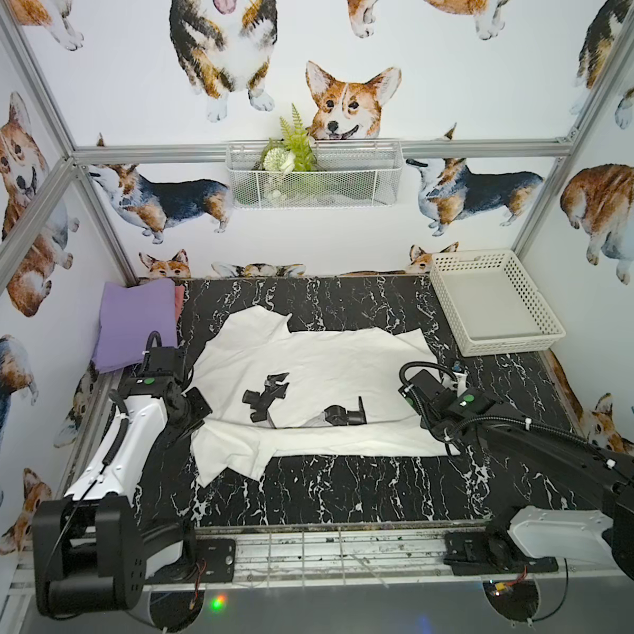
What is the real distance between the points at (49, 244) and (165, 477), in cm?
56.9
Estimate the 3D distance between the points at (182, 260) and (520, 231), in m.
1.018
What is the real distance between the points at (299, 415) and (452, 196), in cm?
70.9
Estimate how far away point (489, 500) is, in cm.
81.5
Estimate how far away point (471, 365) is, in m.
1.033
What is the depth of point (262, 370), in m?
1.030
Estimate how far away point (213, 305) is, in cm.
118.3
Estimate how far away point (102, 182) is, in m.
1.011
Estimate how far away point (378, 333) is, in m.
1.100
